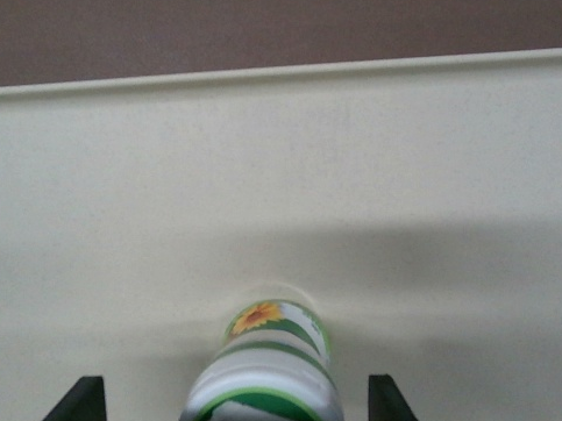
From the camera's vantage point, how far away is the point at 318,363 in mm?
150

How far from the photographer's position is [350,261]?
8.31 inches

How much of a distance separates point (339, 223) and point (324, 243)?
12mm

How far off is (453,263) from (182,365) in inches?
5.50

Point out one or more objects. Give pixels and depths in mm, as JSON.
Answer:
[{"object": "green gum", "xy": [264, 409], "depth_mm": 129}, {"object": "tray", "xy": [64, 213], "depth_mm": 214}]

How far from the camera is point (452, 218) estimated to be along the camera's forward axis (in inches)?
8.16

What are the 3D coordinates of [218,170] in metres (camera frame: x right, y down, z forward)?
(-0.030, -0.019, 0.210)

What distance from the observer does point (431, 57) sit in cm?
20.3

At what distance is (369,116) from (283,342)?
10.9cm

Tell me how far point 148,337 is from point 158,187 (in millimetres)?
75

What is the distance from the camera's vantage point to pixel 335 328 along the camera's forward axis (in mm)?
214

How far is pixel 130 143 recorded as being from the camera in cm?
21.0

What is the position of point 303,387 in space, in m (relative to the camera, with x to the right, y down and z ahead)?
(0.006, 0.052, 0.129)

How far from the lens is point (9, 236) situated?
217 millimetres

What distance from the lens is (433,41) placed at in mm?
202
